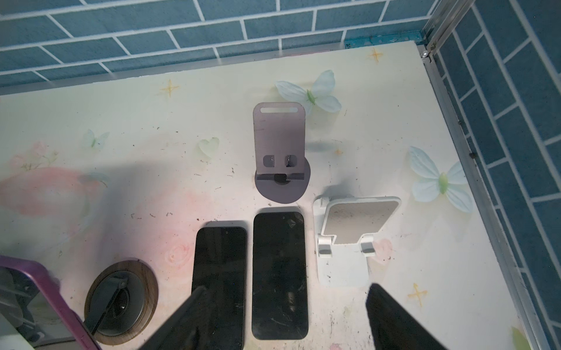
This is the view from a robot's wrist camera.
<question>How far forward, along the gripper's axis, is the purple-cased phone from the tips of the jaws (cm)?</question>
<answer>Still 4.4 centimeters.</answer>
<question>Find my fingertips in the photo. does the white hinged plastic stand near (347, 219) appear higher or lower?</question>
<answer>The white hinged plastic stand near (347, 219) is higher in the photo.</answer>
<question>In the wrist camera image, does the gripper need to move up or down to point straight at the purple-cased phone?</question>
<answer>Down, in its own frame.</answer>
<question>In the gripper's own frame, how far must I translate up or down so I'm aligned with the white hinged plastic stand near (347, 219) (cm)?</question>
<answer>The gripper should go 3.1 centimeters down.</answer>
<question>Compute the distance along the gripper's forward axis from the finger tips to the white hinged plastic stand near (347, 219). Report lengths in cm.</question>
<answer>Around 9.7 centimeters forward.</answer>
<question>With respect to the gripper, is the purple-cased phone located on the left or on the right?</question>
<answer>Left, that's it.</answer>
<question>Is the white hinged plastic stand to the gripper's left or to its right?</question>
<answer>Right, no doubt.</answer>
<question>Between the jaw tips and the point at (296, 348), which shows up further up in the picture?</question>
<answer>The jaw tips are further up in the picture.</answer>
